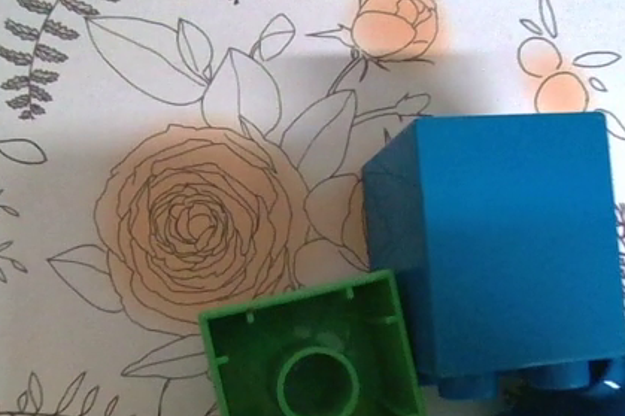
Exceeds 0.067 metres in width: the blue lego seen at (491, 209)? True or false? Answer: False
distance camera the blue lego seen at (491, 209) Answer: ~0.086 metres
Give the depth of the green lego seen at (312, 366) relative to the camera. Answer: ~0.098 metres
